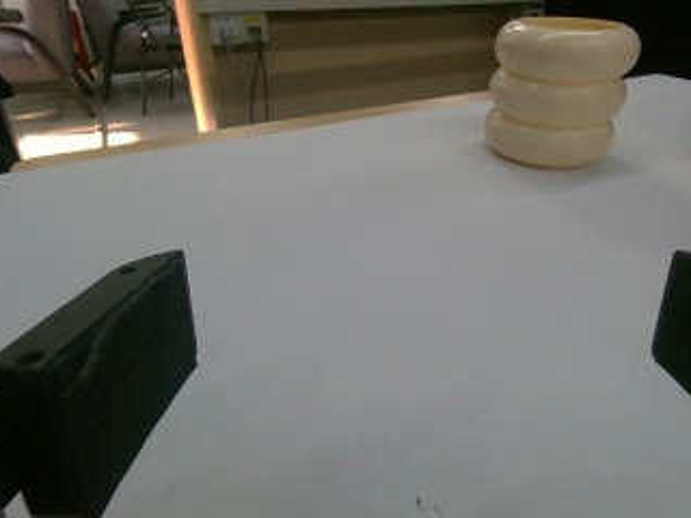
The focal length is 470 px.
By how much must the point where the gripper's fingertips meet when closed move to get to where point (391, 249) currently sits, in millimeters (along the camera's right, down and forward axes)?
(11, -8, 163)

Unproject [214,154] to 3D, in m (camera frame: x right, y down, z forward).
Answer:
(-0.113, -0.091, 0.414)

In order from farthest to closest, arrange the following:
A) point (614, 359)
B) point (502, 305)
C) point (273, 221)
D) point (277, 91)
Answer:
point (277, 91) → point (273, 221) → point (502, 305) → point (614, 359)

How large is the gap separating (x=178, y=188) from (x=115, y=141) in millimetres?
2588

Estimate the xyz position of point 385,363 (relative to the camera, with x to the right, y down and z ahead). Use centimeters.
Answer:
(1.7, 4.4, 19.8)

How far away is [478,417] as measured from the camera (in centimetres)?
17.3

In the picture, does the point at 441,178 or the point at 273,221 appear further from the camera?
the point at 441,178

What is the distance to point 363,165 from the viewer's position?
0.385 m

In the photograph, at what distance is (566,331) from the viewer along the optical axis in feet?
0.687

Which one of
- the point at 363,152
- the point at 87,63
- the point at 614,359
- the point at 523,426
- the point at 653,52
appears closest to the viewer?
the point at 523,426

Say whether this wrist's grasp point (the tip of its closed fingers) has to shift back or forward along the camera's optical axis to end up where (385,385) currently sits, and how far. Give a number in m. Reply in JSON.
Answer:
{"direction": "forward", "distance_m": 0.077}

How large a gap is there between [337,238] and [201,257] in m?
0.080

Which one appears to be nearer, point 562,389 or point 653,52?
point 562,389

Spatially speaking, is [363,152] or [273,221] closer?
[273,221]

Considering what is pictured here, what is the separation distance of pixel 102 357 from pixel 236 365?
13.8cm

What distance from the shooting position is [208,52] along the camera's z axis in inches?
57.89

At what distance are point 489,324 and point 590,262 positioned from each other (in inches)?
3.44

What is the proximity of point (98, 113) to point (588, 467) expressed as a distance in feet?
11.496

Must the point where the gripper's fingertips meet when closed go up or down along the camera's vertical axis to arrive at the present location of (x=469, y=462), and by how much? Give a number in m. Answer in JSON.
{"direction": "down", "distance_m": 0.068}

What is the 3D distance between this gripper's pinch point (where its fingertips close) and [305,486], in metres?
0.089

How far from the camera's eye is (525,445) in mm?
161

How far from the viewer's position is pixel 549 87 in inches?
12.94

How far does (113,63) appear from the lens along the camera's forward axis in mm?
3186

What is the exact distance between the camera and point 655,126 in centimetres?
45.0

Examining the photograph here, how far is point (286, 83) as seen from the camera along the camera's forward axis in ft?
5.202

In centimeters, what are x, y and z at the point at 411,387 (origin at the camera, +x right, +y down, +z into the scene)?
(2.7, 5.1, 18.6)

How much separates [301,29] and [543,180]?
1.390 meters
